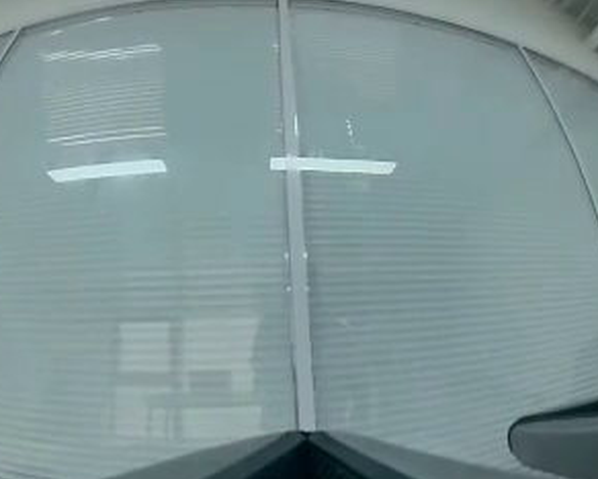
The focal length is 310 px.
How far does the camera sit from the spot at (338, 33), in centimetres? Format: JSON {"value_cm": 97.5}
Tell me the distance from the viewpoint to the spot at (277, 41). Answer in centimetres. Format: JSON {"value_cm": 91.5}
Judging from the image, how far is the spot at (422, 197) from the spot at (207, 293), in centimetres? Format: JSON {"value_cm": 56.7}
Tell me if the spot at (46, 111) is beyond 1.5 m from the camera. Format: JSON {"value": false}
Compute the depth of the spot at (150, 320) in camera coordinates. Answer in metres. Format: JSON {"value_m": 0.577}
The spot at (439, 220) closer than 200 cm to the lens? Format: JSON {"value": true}
